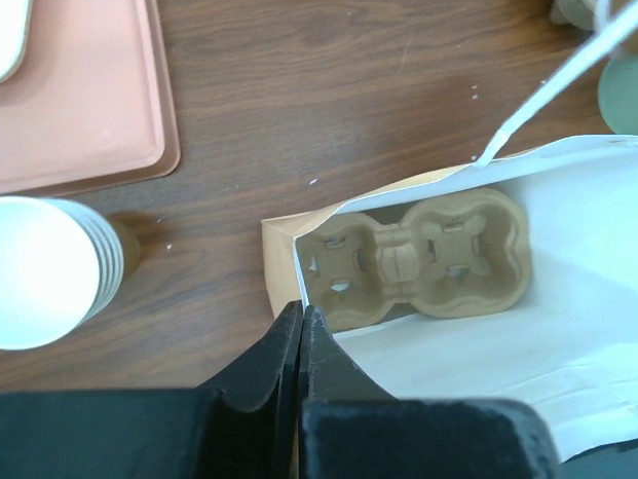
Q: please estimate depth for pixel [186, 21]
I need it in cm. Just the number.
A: 37.0
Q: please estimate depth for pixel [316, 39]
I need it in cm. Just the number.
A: 38.9
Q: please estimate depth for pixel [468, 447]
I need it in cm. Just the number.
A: 3.1
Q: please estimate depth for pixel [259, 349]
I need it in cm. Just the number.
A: 9.7
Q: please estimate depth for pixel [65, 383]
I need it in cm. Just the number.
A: 37.3
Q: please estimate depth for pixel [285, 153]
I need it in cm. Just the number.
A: 39.1
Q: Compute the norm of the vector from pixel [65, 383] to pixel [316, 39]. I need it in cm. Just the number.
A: 40.4
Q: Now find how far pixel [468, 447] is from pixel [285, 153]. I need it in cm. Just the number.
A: 37.7
